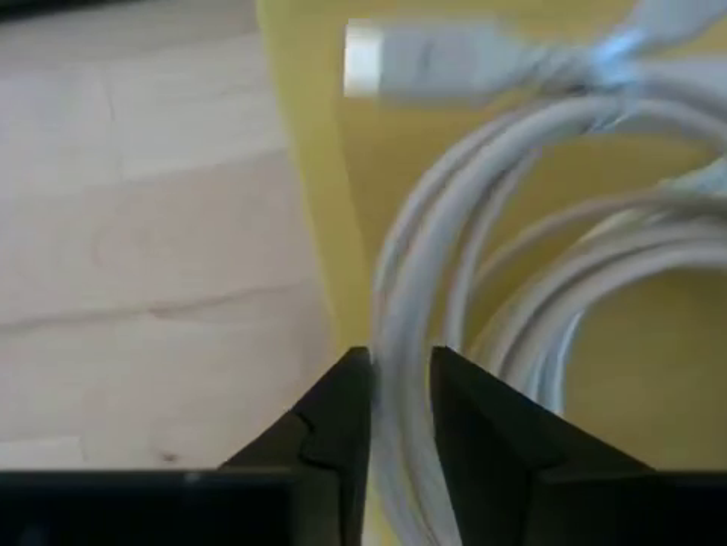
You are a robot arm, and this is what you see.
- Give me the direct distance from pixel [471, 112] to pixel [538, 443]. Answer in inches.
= 4.7
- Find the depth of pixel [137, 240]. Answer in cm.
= 17.9
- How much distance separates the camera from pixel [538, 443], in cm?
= 6.5
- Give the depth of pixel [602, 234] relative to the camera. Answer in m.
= 0.137
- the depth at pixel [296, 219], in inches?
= 6.8
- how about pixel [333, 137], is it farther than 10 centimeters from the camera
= Yes.
